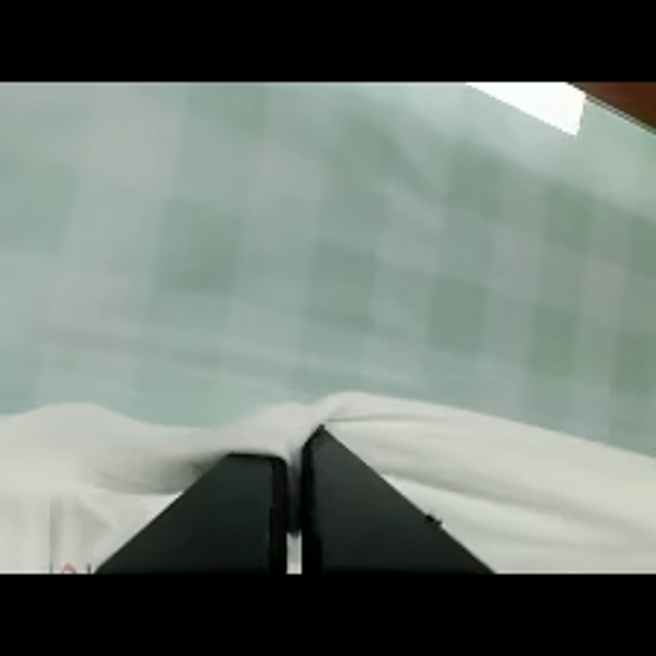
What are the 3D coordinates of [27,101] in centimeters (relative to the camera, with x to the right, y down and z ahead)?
(-11.6, -10.0, 29.4)

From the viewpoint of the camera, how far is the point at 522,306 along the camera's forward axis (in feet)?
1.367

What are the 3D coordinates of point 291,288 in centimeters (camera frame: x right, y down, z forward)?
(-0.7, -2.5, 34.7)

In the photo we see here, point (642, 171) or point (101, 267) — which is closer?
point (101, 267)

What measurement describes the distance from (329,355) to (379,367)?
0.031 metres

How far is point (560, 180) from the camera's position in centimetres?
43.1

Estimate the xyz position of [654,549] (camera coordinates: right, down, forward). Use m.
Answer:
(0.222, 0.134, 0.448)

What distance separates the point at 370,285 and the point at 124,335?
0.131m

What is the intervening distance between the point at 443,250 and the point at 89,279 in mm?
192

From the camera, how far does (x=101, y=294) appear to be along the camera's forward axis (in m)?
0.304

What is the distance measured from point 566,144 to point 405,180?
12.6 cm

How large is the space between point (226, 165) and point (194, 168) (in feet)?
0.053

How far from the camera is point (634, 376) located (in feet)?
1.514

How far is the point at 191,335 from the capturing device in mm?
322

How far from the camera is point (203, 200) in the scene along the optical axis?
0.327 metres

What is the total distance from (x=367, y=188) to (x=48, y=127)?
158 mm

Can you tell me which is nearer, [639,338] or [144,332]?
[144,332]

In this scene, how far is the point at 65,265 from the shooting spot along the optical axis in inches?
11.73

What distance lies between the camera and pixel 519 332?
416 mm

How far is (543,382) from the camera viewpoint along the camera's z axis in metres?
0.424

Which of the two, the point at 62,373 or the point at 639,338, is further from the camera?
the point at 639,338
